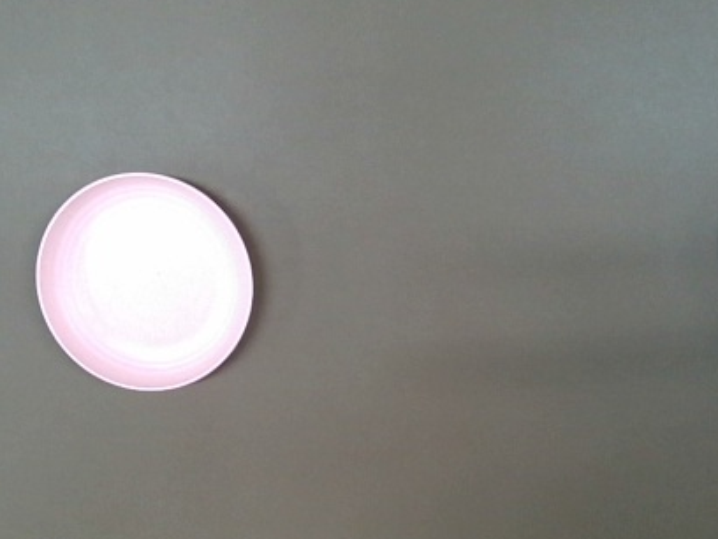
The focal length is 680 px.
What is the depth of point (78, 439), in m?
0.674
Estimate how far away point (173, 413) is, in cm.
66.3
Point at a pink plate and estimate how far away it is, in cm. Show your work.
Location: (145, 277)
Opposite edges: (145, 173), (145, 390)
Size in pixels = 390 - 173 = 217 px
Actual size: about 19.7 cm
Distance = focal length * actual size / size in pixels = 680 * 19.7 / 217 = 61.7 cm
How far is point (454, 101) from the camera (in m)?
0.589
